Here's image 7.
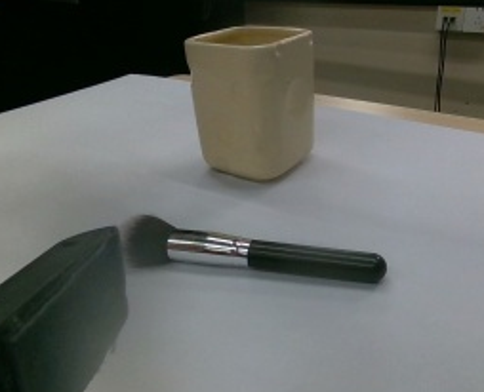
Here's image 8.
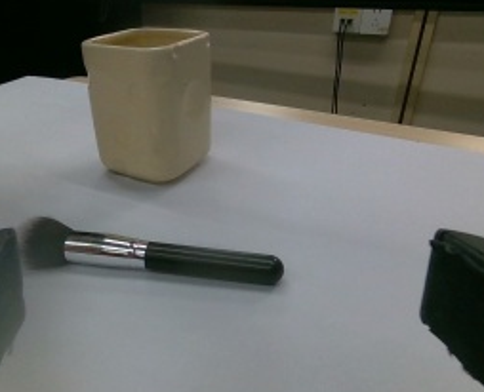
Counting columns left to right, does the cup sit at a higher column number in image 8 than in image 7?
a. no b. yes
a
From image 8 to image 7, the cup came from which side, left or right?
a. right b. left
b
